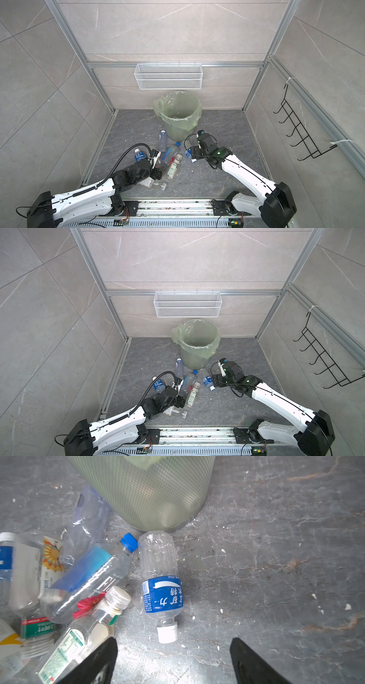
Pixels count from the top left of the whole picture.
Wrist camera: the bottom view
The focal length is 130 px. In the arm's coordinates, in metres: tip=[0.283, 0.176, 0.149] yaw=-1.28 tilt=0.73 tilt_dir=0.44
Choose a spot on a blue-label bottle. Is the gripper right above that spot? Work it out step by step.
Blue-label bottle: at (161, 592)
Spot straight below the gripper: (183, 620)
Offset right in the picture: about -0.026 m
Offset up in the picture: about 0.042 m
Picture right, in the arm's axes = (cos(yaw), sin(yaw)) = (cos(-1.28), sin(-1.28)) = (0.287, -0.958)
Picture up, in the arm's axes = (-sin(yaw), cos(yaw)) = (0.958, 0.287)
Move = offset right * picture right + offset up * picture up = -0.026 * (0.287, -0.958) + 0.042 * (0.958, 0.287) = (0.033, 0.037) m
New position = tip + move = (0.283, 0.176) + (0.033, 0.037) = (0.316, 0.213) m
Distance to move = sqrt(0.033^2 + 0.037^2) = 0.050 m
Lined up (within 0.02 m)? 0.050 >= 0.02, so no
